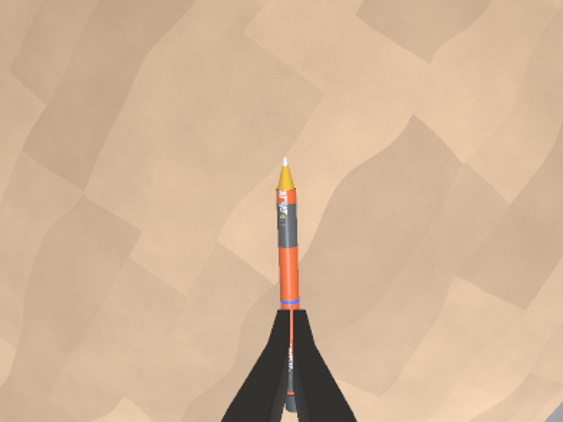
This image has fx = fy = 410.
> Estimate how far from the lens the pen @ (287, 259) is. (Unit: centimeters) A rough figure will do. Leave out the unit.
17
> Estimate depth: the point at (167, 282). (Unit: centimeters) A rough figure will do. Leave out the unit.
19
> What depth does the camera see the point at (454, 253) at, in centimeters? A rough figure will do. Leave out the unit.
18
